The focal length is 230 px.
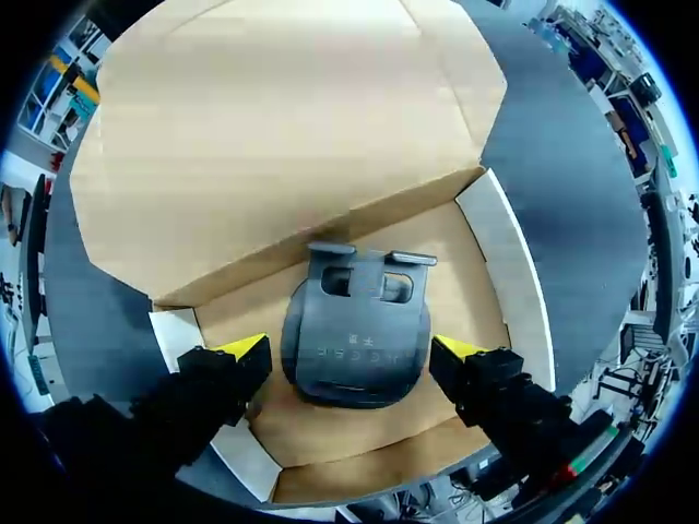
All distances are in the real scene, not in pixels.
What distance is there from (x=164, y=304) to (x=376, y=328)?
114 mm

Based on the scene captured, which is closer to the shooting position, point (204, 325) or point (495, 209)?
point (495, 209)

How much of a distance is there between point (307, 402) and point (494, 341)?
122 millimetres

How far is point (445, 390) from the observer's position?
81mm

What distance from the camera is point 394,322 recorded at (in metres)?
0.10

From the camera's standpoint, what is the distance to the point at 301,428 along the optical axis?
0.12 metres

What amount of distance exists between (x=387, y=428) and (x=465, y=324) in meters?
0.08

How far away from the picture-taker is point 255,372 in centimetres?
8.6

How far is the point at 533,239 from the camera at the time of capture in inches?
5.14

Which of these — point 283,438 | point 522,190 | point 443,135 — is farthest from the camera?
point 522,190

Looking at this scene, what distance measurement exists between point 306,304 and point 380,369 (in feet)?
0.16

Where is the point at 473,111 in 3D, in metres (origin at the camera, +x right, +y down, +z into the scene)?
(0.058, -0.069, 0.082)

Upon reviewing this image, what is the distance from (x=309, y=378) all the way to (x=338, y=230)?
72 millimetres

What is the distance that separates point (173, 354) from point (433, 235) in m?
0.17

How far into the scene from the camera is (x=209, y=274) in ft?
0.28

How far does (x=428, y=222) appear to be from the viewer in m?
0.13

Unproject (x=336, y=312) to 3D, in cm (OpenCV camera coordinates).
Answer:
(-0.7, 2.6, 10.4)

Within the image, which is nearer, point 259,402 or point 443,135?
point 443,135

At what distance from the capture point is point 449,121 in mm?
83

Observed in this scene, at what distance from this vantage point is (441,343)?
3.56 inches

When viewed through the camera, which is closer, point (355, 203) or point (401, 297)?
point (355, 203)

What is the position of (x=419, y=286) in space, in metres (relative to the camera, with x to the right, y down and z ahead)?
(0.032, 0.014, 0.105)

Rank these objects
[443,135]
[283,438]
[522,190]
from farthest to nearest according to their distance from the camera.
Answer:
[522,190] → [283,438] → [443,135]
